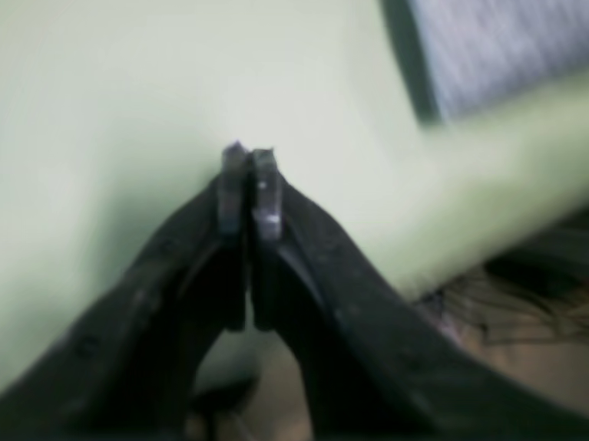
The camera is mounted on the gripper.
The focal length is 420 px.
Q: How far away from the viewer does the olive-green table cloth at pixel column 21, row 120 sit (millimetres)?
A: 162 mm from the camera.
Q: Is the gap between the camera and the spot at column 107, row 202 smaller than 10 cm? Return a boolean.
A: False
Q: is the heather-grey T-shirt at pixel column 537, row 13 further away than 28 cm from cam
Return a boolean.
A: False
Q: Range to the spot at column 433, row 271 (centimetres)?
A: 19.5 cm from the camera.
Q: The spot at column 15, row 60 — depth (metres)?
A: Estimated at 0.159 m.
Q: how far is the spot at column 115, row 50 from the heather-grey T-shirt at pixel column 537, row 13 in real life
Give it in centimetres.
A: Somewhere around 17.7 cm.
